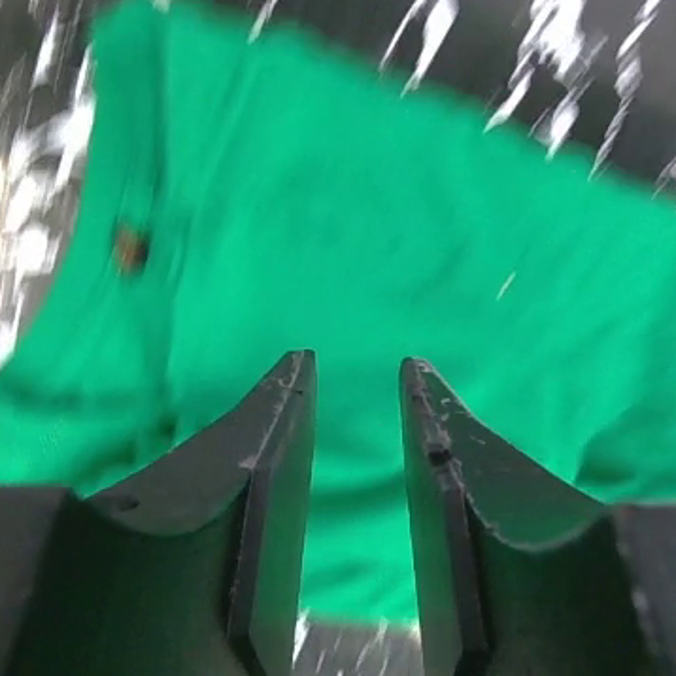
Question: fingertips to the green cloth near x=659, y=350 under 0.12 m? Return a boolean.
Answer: False

